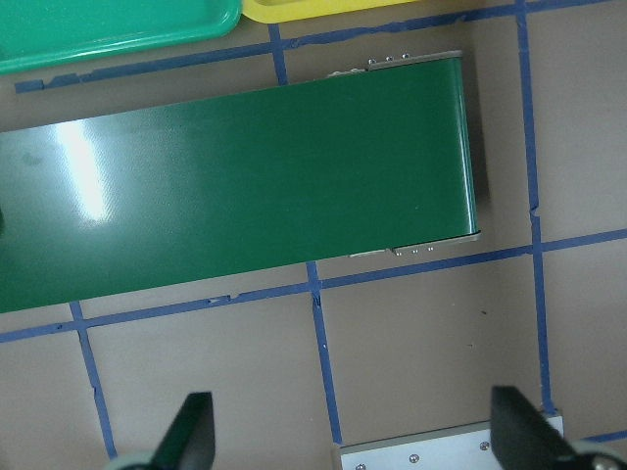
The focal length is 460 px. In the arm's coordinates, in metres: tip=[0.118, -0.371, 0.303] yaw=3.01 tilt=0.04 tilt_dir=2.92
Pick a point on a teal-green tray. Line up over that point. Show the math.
Teal-green tray: pixel (44, 33)
Spot straight below the gripper: (315, 257)
Gap right in the picture ≈ -0.245 m
Gap up in the picture ≈ 0.218 m
Picture right, in the arm's axes = (cos(yaw), sin(yaw)) = (cos(3.01), sin(3.01)) = (-0.991, 0.131)
Picture up, in the arm's axes = (-sin(yaw), cos(yaw)) = (-0.131, -0.991)
Move = gap right * picture right + gap up * picture up = -0.245 * (-0.991, 0.131) + 0.218 * (-0.131, -0.991) = (0.214, -0.248) m
New position = tip + move = (0.118, -0.371) + (0.214, -0.248) = (0.332, -0.619) m
Length of the move = sqrt(0.214^2 + (-0.248)^2) = 0.328 m
Lined up already (within 0.02 m)? 0.328 >= 0.02, so no
